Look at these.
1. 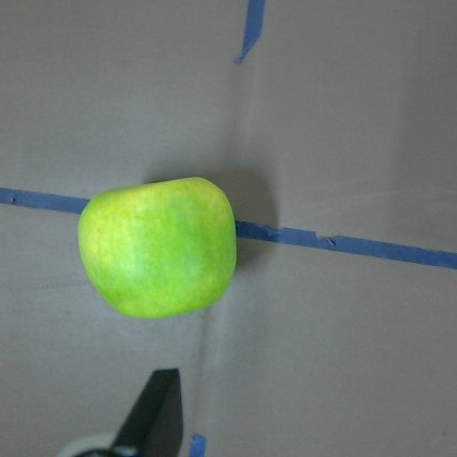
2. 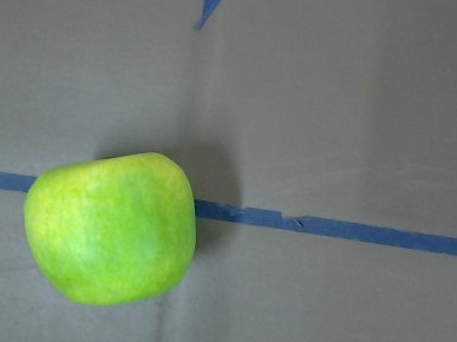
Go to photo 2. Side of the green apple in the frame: left.
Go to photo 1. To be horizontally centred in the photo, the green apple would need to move right.
